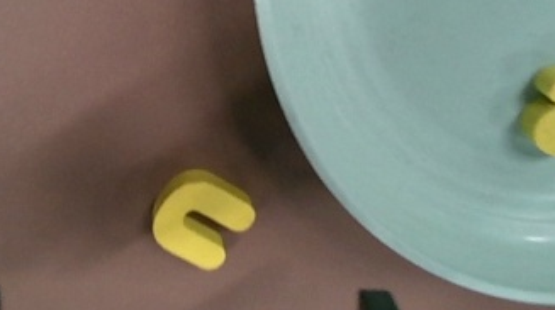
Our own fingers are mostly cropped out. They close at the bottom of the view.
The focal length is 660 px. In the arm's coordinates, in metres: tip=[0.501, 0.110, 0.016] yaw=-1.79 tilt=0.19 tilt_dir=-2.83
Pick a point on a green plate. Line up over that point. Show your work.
Green plate: at (360, 85)
Where the gripper would land: (180, 255)
Gap right in the picture ~ 0.048 m
Gap up in the picture ~ 0.052 m
Picture right, in the arm's axes = (cos(yaw), sin(yaw)) = (cos(-1.79), sin(-1.79)) = (-0.217, -0.976)
Picture up, in the arm's axes = (-sin(yaw), cos(yaw)) = (0.976, -0.217)
Move = gap right * picture right + gap up * picture up = 0.048 * (-0.217, -0.976) + 0.052 * (0.976, -0.217) = (0.040, -0.058) m
Goal = tip + move = (0.501, 0.110) + (0.040, -0.058) = (0.541, 0.052) m
Length of the move = sqrt(0.040**2 + (-0.058)**2) = 0.070 m
Lined up to begin with (within 0.02 m)? 0.070 >= 0.02, so no
